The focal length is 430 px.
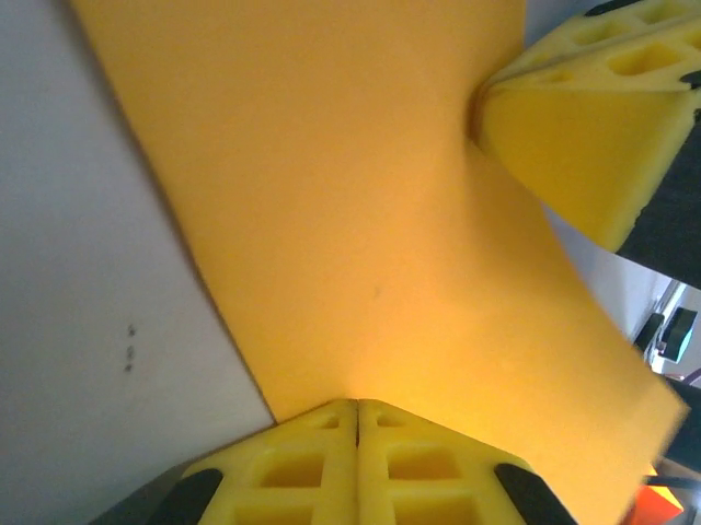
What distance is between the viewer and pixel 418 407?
4.66 inches

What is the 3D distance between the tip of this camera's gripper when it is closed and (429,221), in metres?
0.047

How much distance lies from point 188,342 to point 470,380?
0.332ft

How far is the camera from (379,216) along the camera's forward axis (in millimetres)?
86

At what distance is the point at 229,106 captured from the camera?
0.058 m

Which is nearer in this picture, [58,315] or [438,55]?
[58,315]

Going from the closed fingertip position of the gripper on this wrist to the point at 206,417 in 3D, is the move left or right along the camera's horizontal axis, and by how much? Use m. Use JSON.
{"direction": "left", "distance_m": 0.025}

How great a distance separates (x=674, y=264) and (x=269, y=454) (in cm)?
9.0

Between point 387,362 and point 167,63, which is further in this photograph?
point 387,362

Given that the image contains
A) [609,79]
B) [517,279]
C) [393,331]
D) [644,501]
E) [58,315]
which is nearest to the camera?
[58,315]

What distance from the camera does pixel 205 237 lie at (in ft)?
0.199

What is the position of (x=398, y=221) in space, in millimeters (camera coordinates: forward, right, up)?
(91, 10, 9)

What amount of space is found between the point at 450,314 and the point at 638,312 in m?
0.313

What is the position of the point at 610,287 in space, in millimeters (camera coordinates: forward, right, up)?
(253, 154, -15)

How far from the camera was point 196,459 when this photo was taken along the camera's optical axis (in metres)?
0.070

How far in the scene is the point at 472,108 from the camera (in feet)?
0.323

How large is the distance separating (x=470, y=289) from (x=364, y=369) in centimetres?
4.4

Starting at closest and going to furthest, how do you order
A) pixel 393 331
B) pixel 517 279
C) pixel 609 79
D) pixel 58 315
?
1. pixel 58 315
2. pixel 609 79
3. pixel 393 331
4. pixel 517 279

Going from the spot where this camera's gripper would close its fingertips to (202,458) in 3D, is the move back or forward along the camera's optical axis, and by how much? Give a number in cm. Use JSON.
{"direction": "back", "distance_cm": 2.3}

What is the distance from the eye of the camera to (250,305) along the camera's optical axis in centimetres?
6.9

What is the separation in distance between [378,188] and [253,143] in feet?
0.096

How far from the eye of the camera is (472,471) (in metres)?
0.062

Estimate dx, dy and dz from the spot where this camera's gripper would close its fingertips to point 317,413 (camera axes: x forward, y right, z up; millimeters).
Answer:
(-11, -8, 6)

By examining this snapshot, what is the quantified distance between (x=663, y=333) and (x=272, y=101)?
54.3 cm

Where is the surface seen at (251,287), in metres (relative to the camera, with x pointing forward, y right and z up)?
(0.068, -0.016, -0.004)

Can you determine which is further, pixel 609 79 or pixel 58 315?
pixel 609 79

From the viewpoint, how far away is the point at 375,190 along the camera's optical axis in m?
0.083
